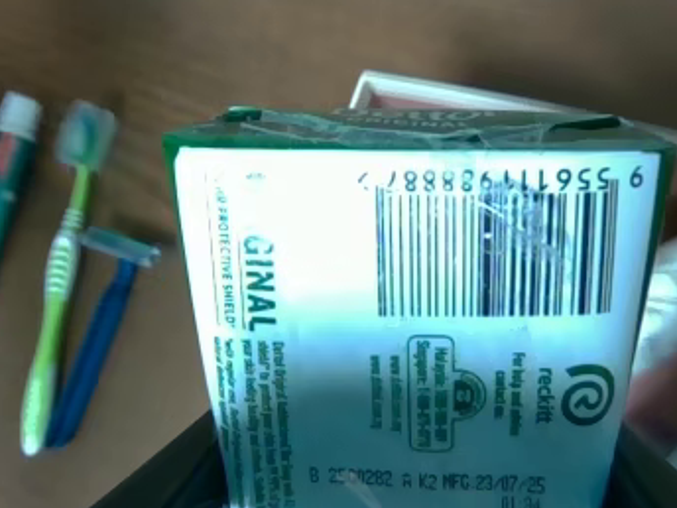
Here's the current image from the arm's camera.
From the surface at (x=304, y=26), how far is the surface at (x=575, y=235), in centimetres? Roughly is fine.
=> about 32cm
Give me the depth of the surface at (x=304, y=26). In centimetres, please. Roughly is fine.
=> about 35cm
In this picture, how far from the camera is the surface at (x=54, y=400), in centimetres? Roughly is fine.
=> about 35cm
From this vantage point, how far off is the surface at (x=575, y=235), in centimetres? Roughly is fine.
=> about 6cm
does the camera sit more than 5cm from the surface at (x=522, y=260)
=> yes
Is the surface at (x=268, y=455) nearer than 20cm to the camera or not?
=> yes
